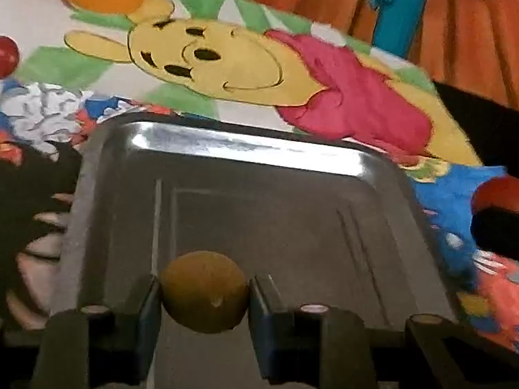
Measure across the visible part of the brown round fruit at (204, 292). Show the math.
Actual size ≈ 2.3 cm
Opposite edges: (204, 250), (204, 333)
Size in the image = 333 - 250 = 83 px
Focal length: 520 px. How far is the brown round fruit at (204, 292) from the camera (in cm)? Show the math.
Distance from the camera = focal length · actual size / size in the image = 520 · 2.3 / 83 = 14.4 cm
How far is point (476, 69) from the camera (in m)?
0.778
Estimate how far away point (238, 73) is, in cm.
43.9
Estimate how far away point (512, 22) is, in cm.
71.7
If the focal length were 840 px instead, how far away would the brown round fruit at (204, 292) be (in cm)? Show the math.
Distance from the camera = focal length · actual size / size in the image = 840 · 2.3 / 83 = 23.3 cm
